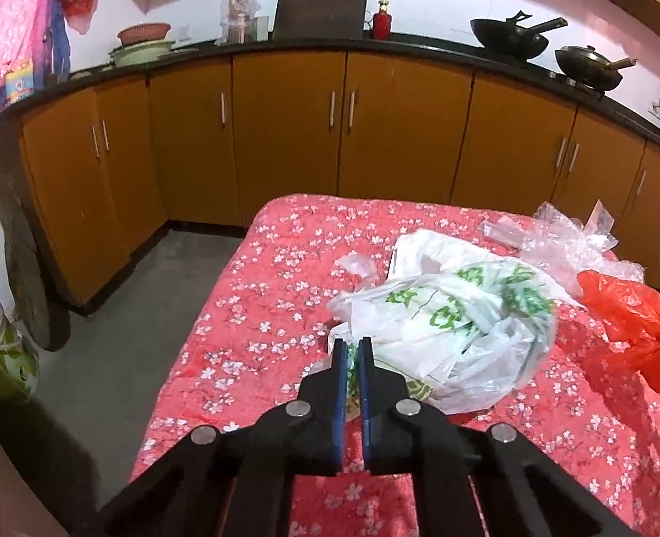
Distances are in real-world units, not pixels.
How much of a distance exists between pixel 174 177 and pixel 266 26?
2.555 ft

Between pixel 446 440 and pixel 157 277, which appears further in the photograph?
pixel 157 277

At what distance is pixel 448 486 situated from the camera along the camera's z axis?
1.87 inches

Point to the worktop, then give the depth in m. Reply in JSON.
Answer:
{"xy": [266, 296], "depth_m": 0.262}

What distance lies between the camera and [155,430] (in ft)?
0.514

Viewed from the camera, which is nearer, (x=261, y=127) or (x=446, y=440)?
(x=446, y=440)

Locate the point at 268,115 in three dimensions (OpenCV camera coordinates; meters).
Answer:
(-0.209, -0.496, 0.899)

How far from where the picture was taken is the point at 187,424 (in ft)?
0.534

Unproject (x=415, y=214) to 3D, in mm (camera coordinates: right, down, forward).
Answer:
(109, -70, 379)

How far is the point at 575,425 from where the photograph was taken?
14.8 centimetres

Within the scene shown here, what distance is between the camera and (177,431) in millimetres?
157

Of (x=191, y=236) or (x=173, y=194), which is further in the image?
(x=191, y=236)

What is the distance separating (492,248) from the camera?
328mm

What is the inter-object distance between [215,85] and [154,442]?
3.452ft

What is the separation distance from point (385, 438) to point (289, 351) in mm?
154

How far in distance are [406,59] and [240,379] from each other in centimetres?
90.2

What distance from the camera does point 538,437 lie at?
0.148 m

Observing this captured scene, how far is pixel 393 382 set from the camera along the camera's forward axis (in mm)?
91
